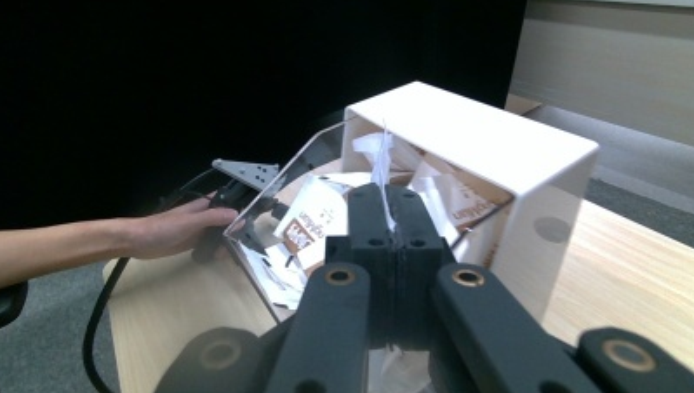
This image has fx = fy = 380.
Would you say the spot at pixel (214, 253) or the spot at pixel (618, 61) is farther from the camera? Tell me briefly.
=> It's the spot at pixel (618, 61).
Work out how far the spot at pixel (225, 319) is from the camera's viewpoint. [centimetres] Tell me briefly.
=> It's 44.1 cm away.
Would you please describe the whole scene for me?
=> A dark robotic gripper reaches towards a white container with clear panels, which holds packets and sits on a light wooden table. On the left, a person's arm reaches in, with the hand at a dark device that has a metal plate. The background is mostly black, with a pale wall and grey carpet also visible.
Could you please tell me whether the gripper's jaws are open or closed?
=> Closed, or nearly so
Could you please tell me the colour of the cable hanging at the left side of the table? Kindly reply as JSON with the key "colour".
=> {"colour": "black"}
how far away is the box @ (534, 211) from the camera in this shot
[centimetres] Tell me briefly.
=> 18.0 cm.
